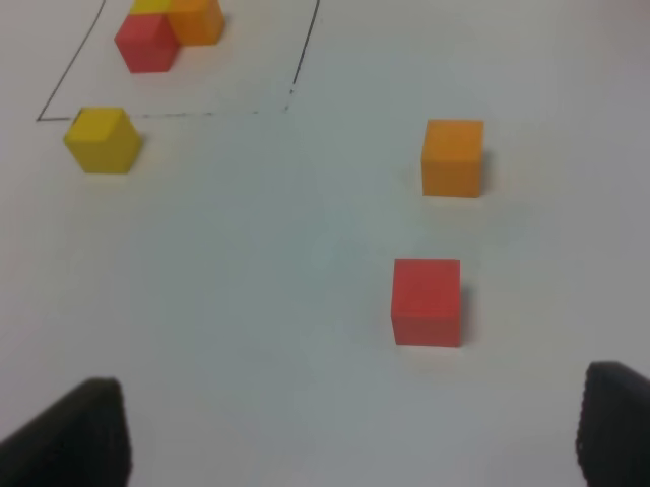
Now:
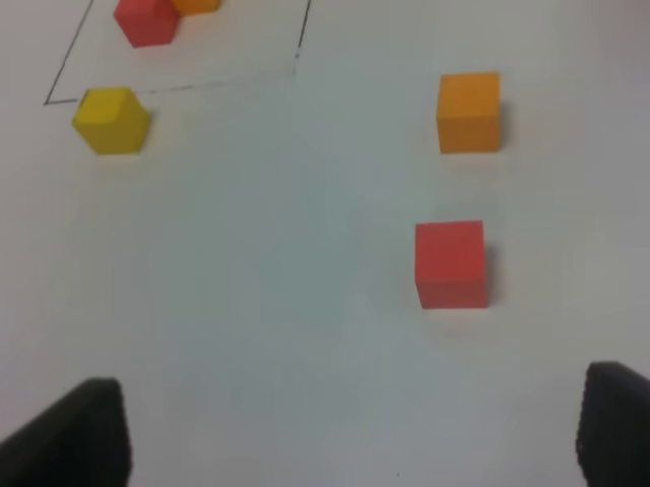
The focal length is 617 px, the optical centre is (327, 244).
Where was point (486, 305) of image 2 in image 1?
[459, 345]
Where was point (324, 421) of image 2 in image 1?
[291, 450]
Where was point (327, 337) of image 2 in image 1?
[300, 366]
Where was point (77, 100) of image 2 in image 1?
[70, 119]
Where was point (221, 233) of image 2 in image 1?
[203, 257]
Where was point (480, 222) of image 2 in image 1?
[458, 261]
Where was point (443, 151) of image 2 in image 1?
[425, 193]
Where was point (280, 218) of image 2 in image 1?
[263, 246]
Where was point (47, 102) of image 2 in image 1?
[39, 119]
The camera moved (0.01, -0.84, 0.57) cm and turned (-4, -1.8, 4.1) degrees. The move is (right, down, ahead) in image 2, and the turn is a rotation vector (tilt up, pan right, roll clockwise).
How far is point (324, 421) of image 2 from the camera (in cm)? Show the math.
Same point in image 1: (291, 450)
Lens distortion: small
Corrected for the turn = (291, 450) rotated by (4, 1.8, -4.1) degrees = (324, 404)
Disparity in y = 404 - 421 = -17 px
Pixels from centre = 404 - 244 = 160 px
Depth = (focal length × move down - pixels from centre × move ahead) / disparity = (617 × (-0.84) - 160 × 0.57) / (-17) = (-518.28 - 91.2) / (-17) = -609.48 / (-17) = 35.9 cm
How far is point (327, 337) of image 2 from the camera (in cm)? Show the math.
Same point in image 1: (300, 366)
Lens distortion: small
Corrected for the turn = (300, 366) rotated by (4, 1.8, -4.1) degrees = (327, 323)
Disparity in y = 323 - 337 = -14 px
Pixels from centre = 323 - 244 = 79 px
Depth = (focal length × move down - pixels from centre × move ahead) / disparity = (617 × (-0.84) - 79 × 0.57) / (-14) = (-518.28 - 45.03) / (-14) = -563.31 / (-14) = 40.2 cm
